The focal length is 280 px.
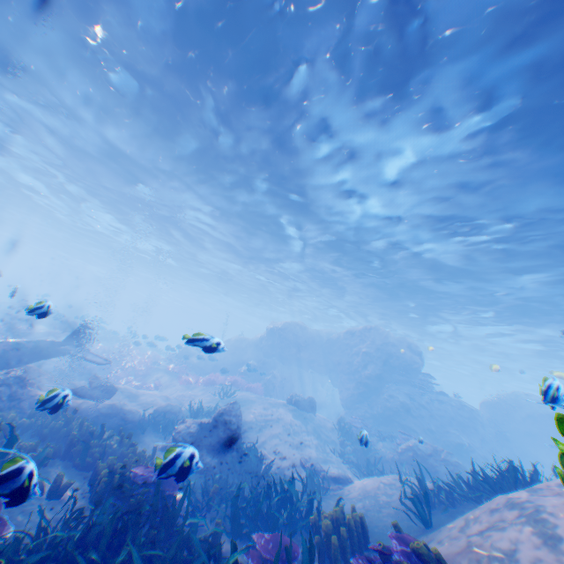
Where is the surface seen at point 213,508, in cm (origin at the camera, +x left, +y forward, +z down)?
(178, 736, 590)

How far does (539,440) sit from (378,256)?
20.0 m

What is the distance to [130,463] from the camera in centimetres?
737

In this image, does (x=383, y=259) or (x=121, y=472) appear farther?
(x=383, y=259)

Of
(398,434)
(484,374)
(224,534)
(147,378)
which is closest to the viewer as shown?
(224,534)

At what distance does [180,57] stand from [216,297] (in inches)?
1583

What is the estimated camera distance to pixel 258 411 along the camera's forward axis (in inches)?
625

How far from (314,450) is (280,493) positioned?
770cm

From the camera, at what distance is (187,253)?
29.9 meters

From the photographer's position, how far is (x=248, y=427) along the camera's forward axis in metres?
14.2

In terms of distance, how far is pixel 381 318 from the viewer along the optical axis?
104ft

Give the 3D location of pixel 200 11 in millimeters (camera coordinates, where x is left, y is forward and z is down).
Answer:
(2378, 8227, -7905)

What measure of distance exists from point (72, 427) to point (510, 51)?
627 inches

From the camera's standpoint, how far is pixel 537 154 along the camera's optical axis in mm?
9328

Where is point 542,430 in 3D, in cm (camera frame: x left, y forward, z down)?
(-2047, 2217, 1167)

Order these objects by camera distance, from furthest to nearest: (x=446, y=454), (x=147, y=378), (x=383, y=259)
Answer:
(x=147, y=378), (x=383, y=259), (x=446, y=454)

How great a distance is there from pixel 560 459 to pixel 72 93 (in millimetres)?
18742

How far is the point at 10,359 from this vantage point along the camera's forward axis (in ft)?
36.7

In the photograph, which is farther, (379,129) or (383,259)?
(383,259)

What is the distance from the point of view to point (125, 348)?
28.2 m

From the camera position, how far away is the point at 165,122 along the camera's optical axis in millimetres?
12828

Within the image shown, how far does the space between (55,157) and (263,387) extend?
72.0 feet

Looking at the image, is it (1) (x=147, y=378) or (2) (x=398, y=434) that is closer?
(2) (x=398, y=434)
